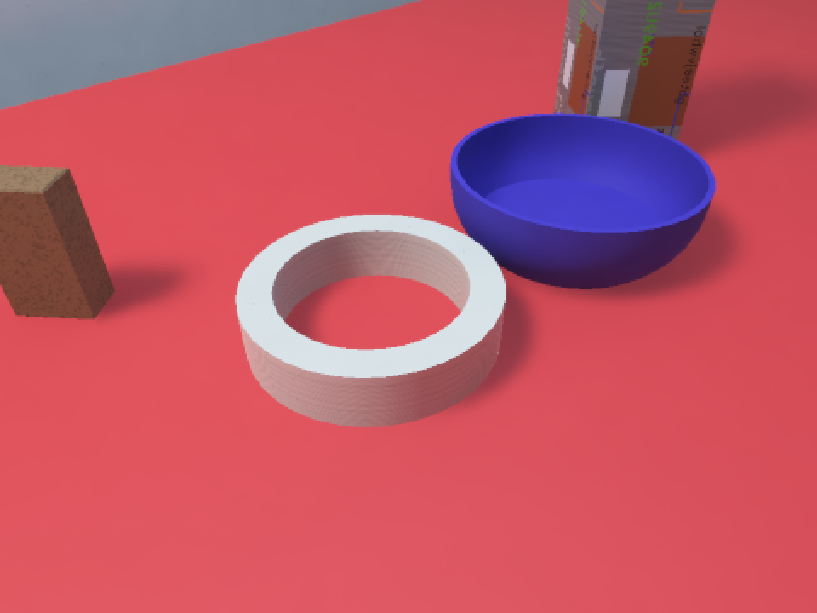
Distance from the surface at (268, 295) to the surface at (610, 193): 194 millimetres
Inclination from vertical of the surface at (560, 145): 12 degrees
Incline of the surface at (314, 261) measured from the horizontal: 90 degrees
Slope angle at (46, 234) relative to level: 90 degrees
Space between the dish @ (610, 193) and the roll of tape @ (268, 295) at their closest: 8 millimetres
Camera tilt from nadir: 51 degrees
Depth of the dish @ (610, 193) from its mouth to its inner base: 32 millimetres
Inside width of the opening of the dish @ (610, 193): 112 millimetres
